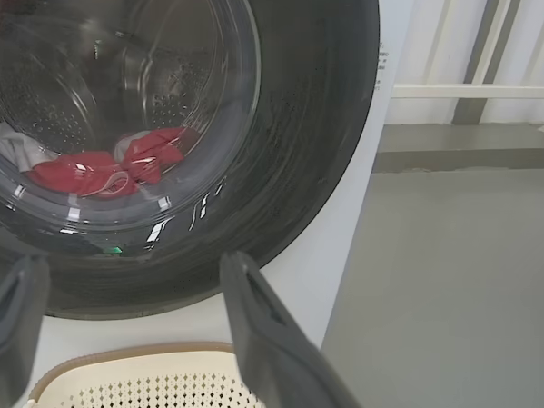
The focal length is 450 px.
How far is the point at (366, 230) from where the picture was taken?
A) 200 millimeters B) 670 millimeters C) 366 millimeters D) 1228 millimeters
D
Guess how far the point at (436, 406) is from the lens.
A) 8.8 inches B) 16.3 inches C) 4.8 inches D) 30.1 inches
D
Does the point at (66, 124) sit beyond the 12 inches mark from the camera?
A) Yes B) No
A
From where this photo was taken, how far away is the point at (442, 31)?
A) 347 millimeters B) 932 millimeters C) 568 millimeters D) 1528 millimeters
D
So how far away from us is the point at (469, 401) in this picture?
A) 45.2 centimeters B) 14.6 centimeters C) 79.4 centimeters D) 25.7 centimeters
C
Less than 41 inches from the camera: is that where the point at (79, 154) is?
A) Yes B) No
A
